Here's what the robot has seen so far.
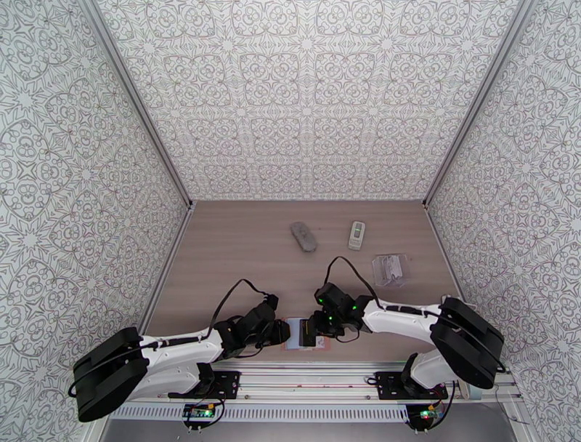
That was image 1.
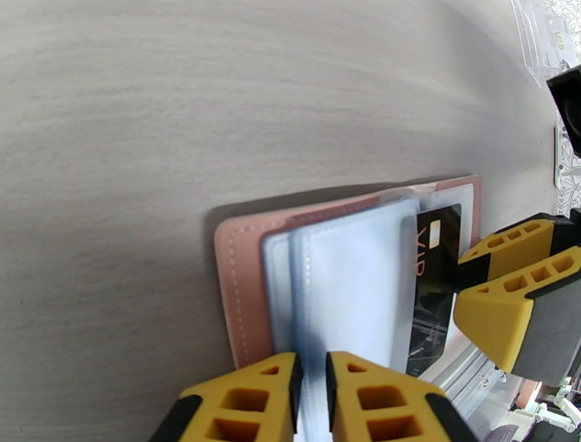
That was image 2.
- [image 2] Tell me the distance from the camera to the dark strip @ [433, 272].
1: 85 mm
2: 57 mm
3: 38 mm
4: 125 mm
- 4: 125 mm
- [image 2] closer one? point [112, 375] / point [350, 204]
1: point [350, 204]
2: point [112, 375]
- 2: point [112, 375]
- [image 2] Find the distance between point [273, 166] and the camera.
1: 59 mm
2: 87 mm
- 2: 87 mm
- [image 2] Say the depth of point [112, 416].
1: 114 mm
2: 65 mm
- 2: 65 mm
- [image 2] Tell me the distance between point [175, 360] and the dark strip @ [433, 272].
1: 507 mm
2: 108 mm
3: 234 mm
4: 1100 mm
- 2: 108 mm
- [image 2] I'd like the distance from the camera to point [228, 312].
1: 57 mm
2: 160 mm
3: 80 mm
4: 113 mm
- 3: 80 mm
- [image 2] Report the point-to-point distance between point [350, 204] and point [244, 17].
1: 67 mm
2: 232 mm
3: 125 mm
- 1: 67 mm
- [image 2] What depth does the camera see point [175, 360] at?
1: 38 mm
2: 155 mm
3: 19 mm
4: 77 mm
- 4: 77 mm
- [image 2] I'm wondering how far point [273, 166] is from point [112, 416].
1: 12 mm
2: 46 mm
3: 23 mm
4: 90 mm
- 4: 90 mm
